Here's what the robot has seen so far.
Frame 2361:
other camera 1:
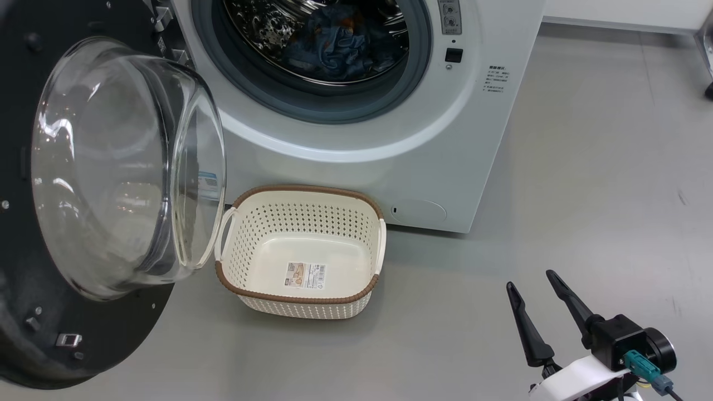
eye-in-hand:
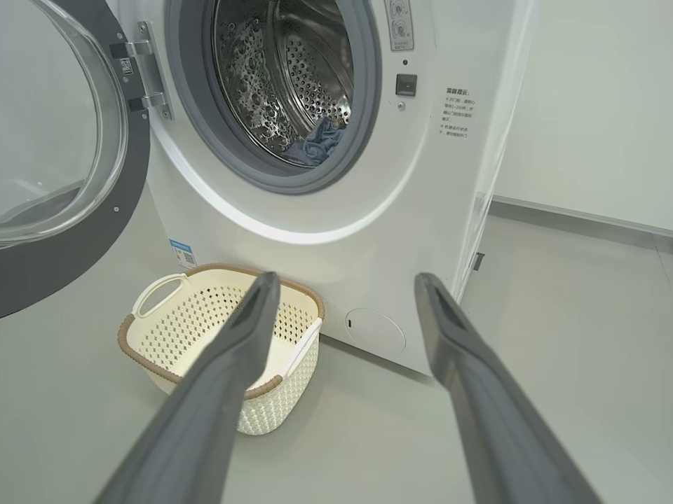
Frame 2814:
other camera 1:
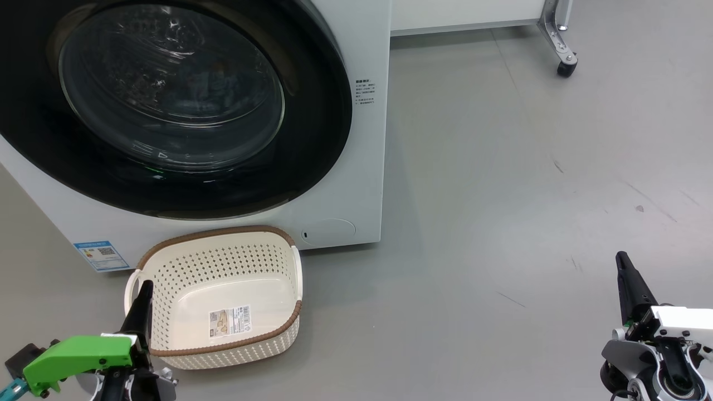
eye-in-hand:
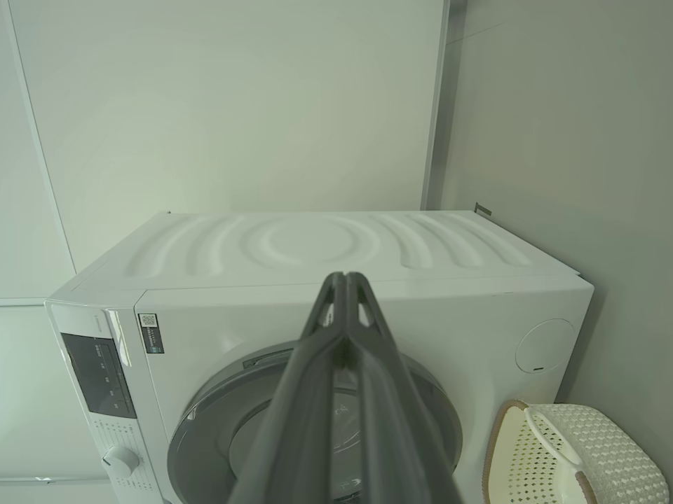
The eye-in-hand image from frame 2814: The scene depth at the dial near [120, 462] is 53.2 cm.
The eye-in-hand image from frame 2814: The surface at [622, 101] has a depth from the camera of 54.5 cm.
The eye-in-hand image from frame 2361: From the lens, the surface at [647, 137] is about 82.2 cm away.
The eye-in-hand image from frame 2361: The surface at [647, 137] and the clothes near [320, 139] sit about 79.8 cm from each other.
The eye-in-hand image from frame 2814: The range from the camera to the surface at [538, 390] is 60.6 cm.
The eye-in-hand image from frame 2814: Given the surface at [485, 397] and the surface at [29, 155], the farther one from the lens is the surface at [29, 155].
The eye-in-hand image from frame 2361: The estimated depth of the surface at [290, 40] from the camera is 91.3 cm.
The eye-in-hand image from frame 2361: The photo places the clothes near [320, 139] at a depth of 64.7 cm.
